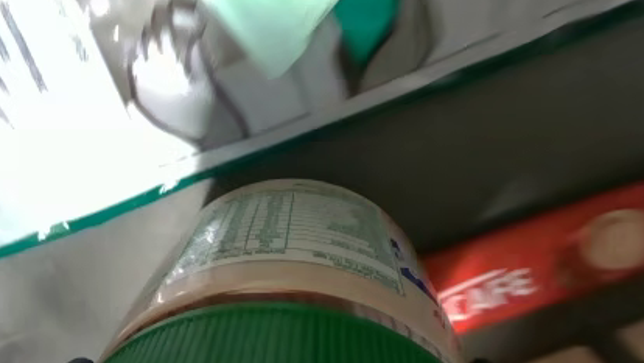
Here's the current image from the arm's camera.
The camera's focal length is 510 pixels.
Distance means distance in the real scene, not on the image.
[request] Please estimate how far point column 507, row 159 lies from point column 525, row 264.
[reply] 1.2 inches
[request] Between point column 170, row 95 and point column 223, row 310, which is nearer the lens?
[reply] Point column 223, row 310
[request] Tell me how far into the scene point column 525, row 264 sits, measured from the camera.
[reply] 5.8 inches
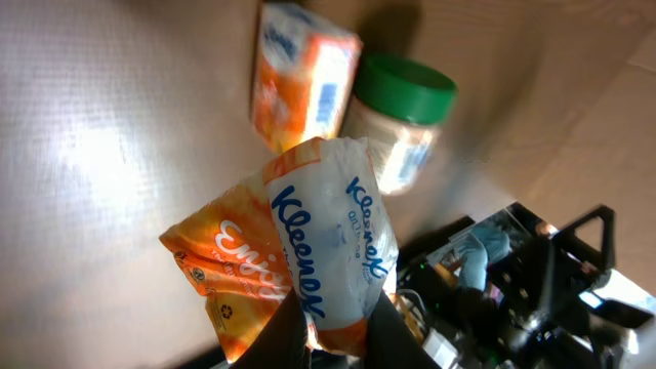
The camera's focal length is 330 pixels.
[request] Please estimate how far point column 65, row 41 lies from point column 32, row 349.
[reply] 8.1 inches
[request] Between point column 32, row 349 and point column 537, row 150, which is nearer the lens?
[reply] Point column 32, row 349
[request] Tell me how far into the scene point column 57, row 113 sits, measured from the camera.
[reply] 5.8 inches
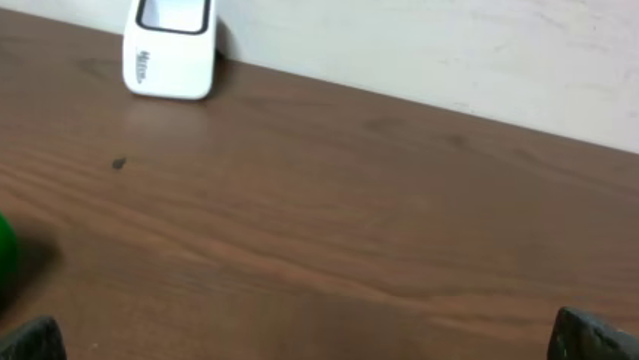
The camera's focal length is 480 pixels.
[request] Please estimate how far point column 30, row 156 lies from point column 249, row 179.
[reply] 6.8 inches
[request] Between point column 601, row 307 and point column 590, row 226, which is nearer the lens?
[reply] Point column 601, row 307
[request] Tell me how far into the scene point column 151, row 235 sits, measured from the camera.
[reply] 12.8 inches
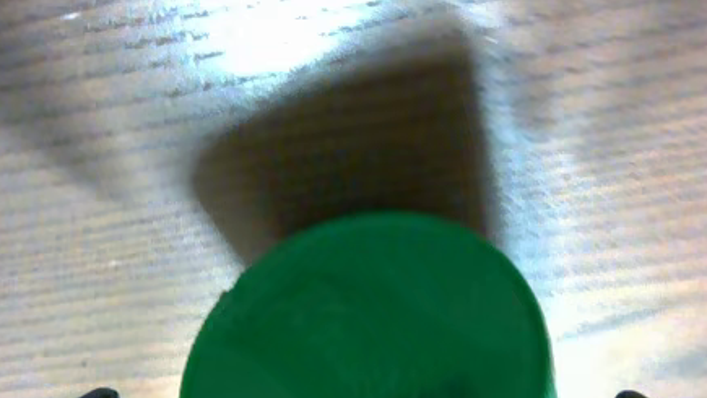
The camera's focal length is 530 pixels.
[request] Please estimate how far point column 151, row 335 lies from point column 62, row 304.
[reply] 0.9 inches
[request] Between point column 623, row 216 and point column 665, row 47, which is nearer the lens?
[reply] Point column 665, row 47
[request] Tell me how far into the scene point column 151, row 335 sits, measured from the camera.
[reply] 5.5 inches
